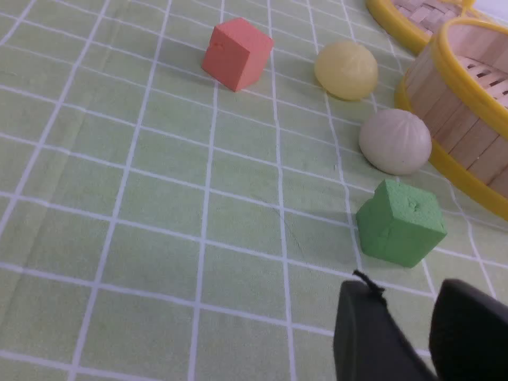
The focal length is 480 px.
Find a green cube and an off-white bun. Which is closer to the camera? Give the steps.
Green cube: at (400, 224), depth ≈ 26.6 cm
Off-white bun: at (395, 141), depth ≈ 33.7 cm
Comparison: 26.6 < 33.7
Answer: green cube
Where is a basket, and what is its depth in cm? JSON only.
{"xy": [476, 143], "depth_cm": 35.2}
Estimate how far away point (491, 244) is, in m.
0.334
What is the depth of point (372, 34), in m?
0.527
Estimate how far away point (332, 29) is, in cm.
49.6
